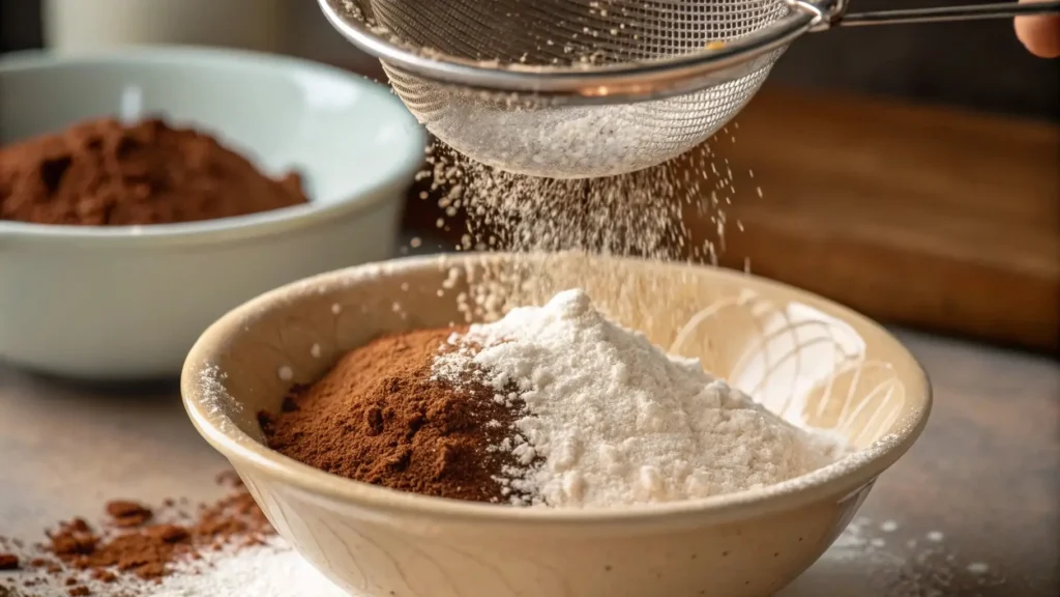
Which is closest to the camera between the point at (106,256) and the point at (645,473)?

The point at (645,473).

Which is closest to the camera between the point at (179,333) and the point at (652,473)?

The point at (652,473).

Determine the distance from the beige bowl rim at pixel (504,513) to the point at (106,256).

20.0 centimeters.

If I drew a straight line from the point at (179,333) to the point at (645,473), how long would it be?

18.7 centimeters.

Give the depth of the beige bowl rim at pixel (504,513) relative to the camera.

40.7 centimeters.

